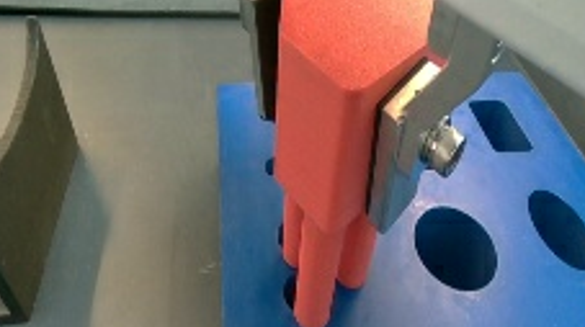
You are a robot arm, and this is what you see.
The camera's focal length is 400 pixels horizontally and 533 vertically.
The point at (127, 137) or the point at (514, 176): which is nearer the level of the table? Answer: the point at (127, 137)
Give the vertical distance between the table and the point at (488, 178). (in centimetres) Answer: 4.7 cm
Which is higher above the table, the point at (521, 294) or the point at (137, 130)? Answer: the point at (521, 294)
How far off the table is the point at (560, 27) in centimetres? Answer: 17.5 cm
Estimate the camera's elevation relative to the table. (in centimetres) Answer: 20.2 cm
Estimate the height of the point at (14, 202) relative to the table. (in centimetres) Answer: 4.2 cm
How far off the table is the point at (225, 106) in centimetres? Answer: 5.0 cm
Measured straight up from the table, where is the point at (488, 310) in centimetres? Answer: 4.8 cm
